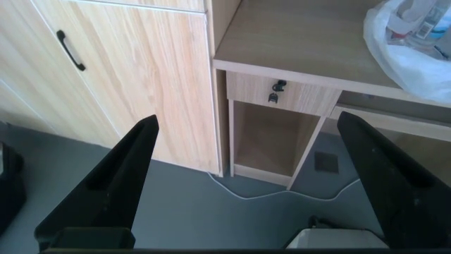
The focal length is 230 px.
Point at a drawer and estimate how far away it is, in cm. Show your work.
Location: (304, 98)
Edge pixels: (227, 84), (334, 103)
Span in the image = sqrt((334 - 227)^2 + (103 - 84)^2) = 109 px
Actual span ≈ 29.2 cm
Depth = focal length * actual span / span in the image = 230 * 29.2 / 109 = 61.6 cm
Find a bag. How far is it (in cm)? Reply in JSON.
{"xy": [420, 73], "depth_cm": 46.5}
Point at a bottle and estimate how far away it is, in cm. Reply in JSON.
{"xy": [421, 39], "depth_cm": 55.3}
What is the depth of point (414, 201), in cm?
7.8
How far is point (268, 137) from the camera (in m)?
1.134
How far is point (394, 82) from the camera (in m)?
0.520
